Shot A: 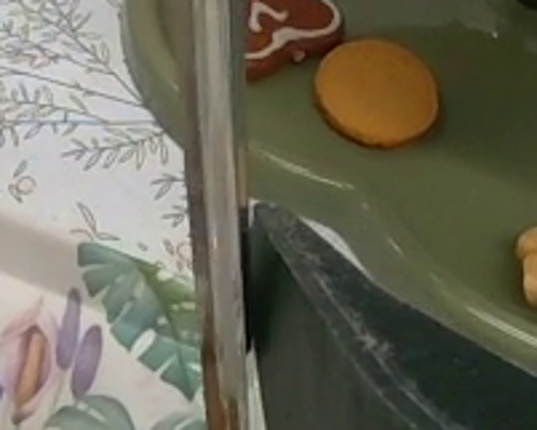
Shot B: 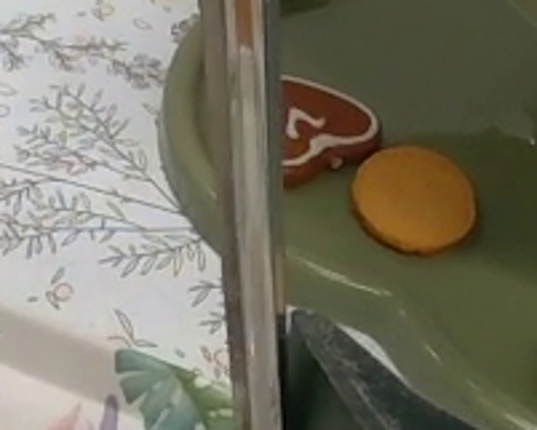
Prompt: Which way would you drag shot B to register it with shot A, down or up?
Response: up

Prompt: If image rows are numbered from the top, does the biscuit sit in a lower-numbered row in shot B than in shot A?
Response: no

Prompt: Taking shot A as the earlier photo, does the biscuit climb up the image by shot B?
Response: no

